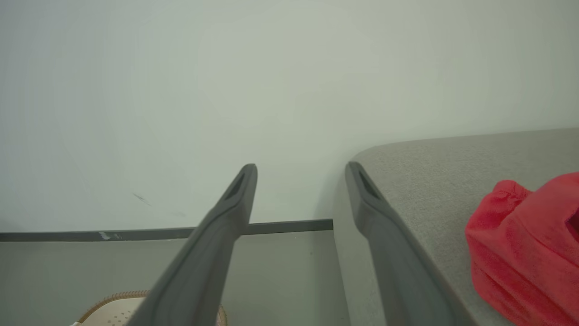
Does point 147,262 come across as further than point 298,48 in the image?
Yes

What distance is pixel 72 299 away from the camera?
1.879ft

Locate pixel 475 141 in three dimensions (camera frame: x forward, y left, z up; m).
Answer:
(0.407, -0.347, 0.035)

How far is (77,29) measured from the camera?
1.298ft

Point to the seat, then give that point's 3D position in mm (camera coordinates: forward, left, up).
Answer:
(443, 172), at (325, -228, -18)

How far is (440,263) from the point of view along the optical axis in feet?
0.73

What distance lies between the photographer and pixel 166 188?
612 millimetres

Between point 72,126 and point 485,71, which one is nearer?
point 485,71

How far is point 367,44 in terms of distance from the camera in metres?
0.40

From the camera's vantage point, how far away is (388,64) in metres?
0.42

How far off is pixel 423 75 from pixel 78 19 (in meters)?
0.65

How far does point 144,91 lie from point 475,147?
640 millimetres

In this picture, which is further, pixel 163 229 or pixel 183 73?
pixel 163 229

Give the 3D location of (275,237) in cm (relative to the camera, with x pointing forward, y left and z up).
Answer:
(69.3, 4.1, -24.2)

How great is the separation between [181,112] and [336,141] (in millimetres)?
352

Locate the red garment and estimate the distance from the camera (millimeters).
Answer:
(524, 249), 145 millimeters

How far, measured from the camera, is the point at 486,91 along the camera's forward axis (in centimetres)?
43.4

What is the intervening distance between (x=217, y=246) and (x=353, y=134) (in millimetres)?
470

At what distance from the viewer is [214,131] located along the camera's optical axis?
510 millimetres
